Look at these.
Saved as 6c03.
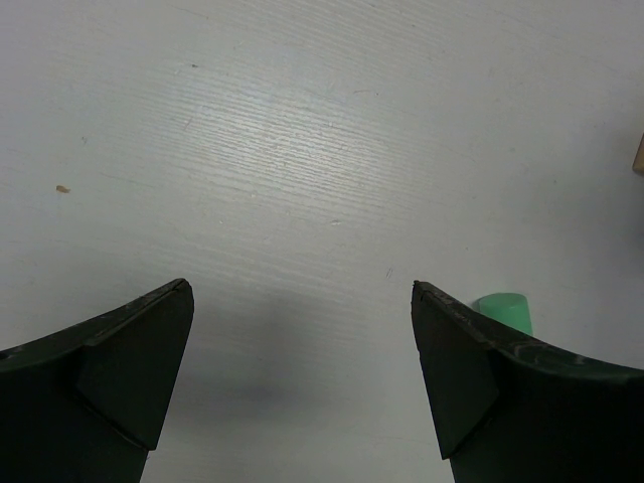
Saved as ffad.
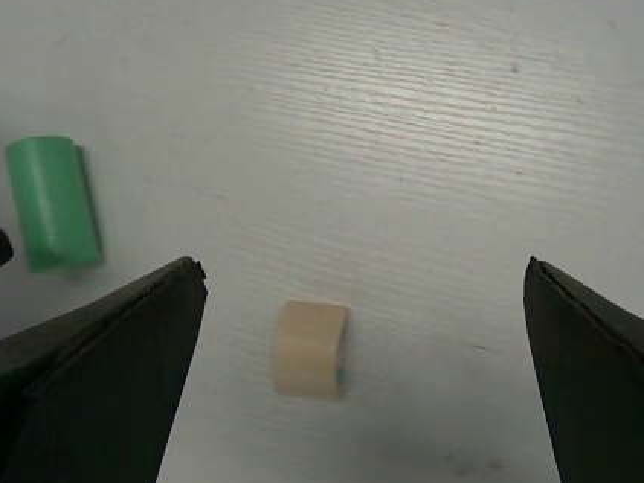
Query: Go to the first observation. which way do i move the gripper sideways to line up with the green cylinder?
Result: right
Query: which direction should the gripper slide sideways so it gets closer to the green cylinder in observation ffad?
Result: left
